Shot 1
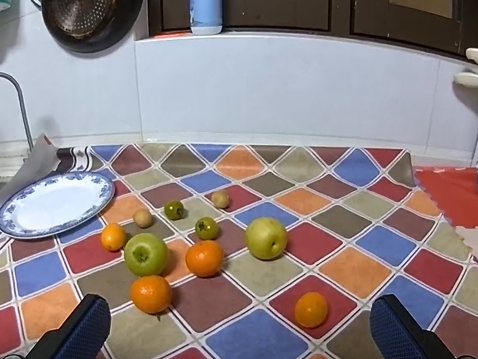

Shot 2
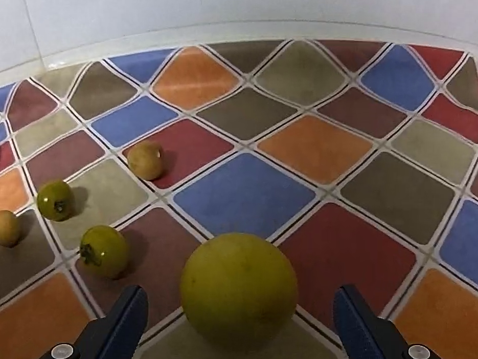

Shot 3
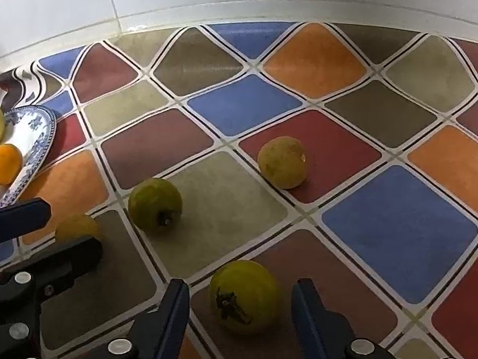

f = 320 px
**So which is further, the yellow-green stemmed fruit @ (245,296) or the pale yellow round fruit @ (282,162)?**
The pale yellow round fruit.

